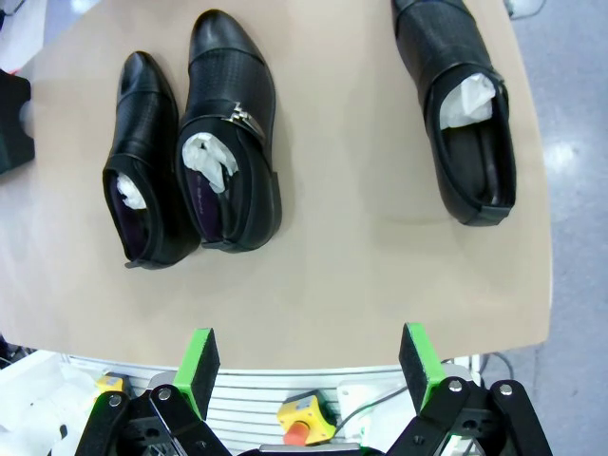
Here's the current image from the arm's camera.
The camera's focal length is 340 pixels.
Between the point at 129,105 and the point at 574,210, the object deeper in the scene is the point at 574,210.
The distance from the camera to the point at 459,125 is 0.265 m.
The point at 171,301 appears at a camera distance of 0.447 m.
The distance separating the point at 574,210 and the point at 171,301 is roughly 1.330 m.
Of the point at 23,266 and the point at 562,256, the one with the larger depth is the point at 562,256.
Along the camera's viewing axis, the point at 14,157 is 0.439 m out.
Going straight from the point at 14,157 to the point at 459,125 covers 0.660 m.
